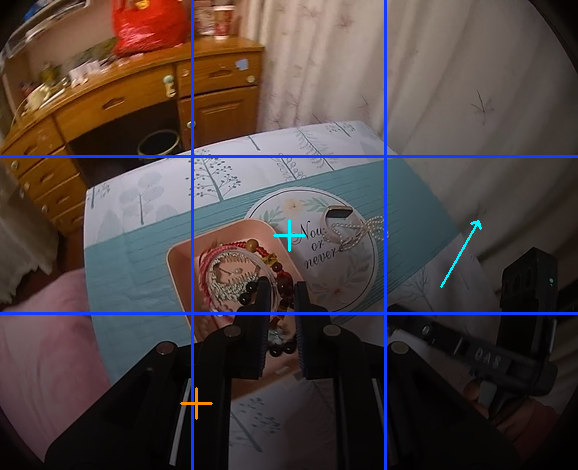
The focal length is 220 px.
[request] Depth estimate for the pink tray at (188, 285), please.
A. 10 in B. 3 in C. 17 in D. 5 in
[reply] A
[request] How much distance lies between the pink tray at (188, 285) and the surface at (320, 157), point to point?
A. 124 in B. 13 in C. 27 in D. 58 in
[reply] B
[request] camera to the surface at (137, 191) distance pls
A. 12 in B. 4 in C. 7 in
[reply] A
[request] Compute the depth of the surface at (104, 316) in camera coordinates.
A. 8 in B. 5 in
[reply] A
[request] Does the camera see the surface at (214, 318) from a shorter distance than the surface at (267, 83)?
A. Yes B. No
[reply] A
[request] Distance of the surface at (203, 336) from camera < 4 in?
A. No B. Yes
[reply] A
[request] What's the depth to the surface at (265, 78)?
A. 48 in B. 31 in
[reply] B
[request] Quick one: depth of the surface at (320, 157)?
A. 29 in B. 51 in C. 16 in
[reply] C
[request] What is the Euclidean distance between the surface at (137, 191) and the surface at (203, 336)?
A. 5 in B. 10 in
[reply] B
